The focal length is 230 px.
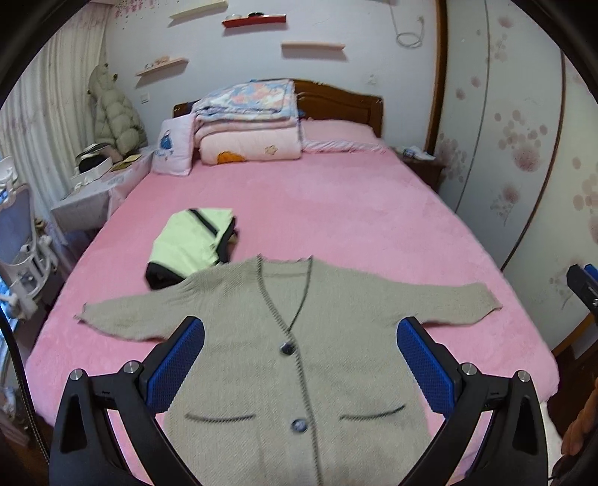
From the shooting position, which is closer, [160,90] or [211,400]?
[211,400]

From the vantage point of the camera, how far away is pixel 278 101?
3.784 ft

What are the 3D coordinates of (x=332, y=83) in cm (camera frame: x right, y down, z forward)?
(28.9, -143.0, 154.4)

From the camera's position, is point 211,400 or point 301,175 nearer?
point 211,400

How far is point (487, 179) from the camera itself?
119.7 cm

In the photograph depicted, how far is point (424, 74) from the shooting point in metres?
1.410

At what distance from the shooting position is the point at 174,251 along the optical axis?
645mm

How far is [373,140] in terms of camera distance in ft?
5.115

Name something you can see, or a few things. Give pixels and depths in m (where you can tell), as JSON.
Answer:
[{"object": "cluttered side table", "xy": [99, 183]}, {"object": "grey-beige knit cardigan", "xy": [299, 336], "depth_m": 0.500}, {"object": "sliding wardrobe", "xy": [523, 149]}, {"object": "pink bed", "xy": [336, 209], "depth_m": 0.939}]

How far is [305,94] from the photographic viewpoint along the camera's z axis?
1.530 m

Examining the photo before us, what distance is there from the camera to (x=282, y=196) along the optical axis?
100.3 cm

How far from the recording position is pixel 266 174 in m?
1.180

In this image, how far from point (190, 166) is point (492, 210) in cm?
206.8

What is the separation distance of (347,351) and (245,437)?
285 millimetres

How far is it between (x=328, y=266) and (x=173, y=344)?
0.605m

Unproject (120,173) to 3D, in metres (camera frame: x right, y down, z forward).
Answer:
(-1.107, -0.497, 1.054)

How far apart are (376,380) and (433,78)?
2.448 meters
